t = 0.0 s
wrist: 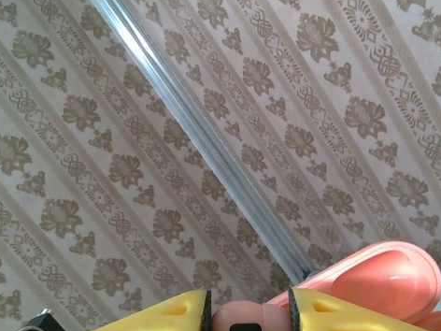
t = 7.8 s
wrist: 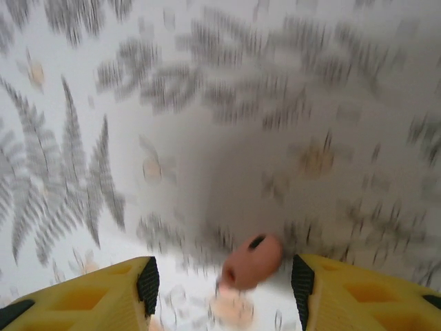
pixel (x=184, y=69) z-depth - 10 cm
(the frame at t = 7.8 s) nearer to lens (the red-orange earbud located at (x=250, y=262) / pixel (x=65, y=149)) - the red-orange earbud located at (x=250, y=262)
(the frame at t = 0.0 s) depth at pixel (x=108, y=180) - 70 cm
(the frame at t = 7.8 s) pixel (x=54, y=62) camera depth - 12 cm
